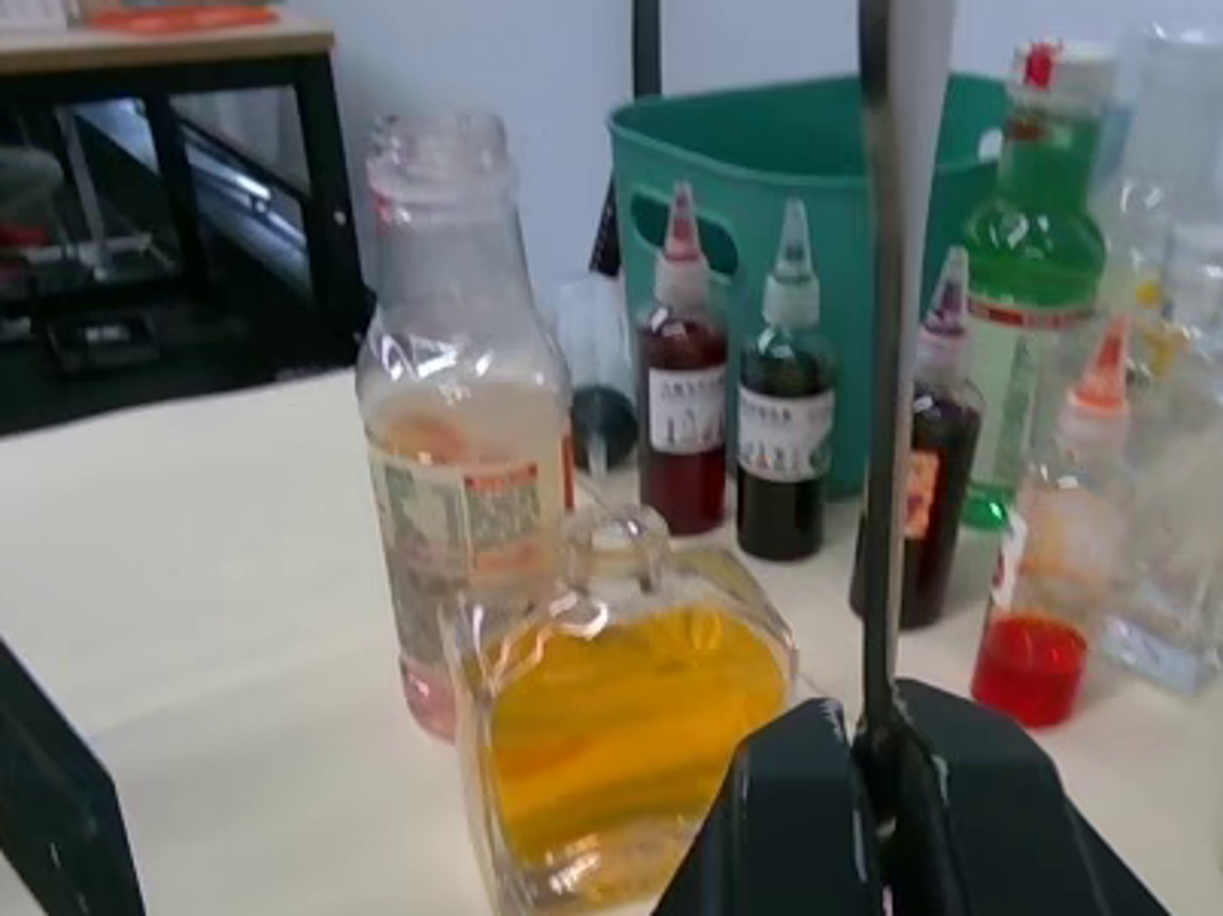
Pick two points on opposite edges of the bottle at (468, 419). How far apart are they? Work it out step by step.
Actual span ~ 5.9 cm
Endpoints: (367, 435), (562, 405)
Span in the image = sqrt((562 - 367)**2 + (435 - 405)**2) = 197 px
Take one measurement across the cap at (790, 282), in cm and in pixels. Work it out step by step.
Actual span ~ 4.8 cm
Endpoints: (790, 198), (790, 329)
Span in the image = 329 - 198 = 131 px
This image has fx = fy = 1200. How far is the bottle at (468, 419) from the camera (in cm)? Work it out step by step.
Depth = focal length * actual span / span in the image = 1200 * 5.9 / 197 = 35.9 cm
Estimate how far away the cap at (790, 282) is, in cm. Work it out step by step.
Depth = focal length * actual span / span in the image = 1200 * 4.8 / 131 = 44.0 cm
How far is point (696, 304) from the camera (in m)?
0.485
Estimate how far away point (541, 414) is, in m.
0.364
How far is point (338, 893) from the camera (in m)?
0.351
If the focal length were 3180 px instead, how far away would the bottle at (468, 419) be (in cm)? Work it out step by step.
Depth = focal length * actual span / span in the image = 3180 * 5.9 / 197 = 95.2 cm
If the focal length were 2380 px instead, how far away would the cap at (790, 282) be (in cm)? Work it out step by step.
Depth = focal length * actual span / span in the image = 2380 * 4.8 / 131 = 87.2 cm
